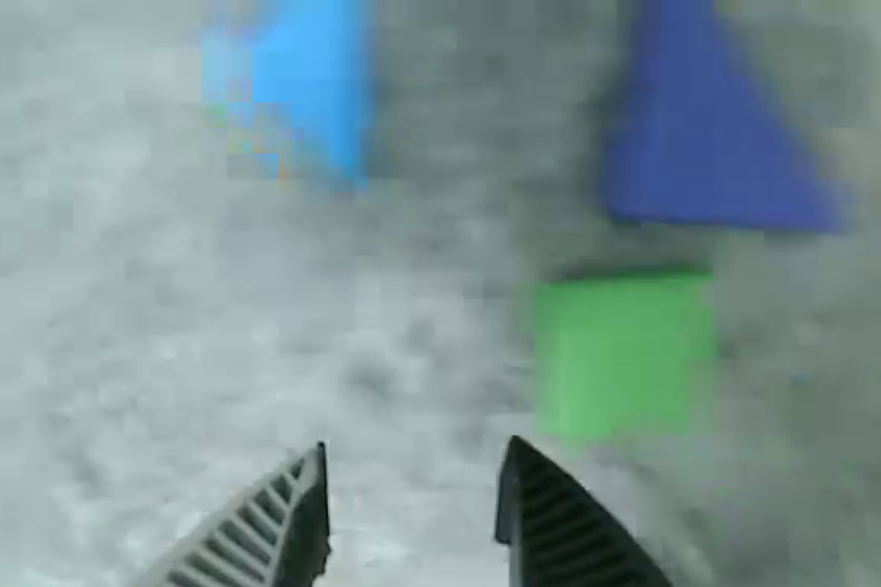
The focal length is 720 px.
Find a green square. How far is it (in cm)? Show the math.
Pixel: (624, 351)
Edge pixels: (535, 363), (715, 350)
Size in pixels = sqrt((715 - 535)^2 + (363 - 350)^2) = 180 px
Real size ≈ 3.9 cm
Depth = focal length * real size / size in pixels = 720 * 3.9 / 180 = 15.6 cm
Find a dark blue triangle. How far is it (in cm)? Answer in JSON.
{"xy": [705, 135], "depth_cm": 13.7}
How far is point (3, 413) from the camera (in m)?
0.172
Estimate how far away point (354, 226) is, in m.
0.153
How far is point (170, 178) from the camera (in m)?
0.150
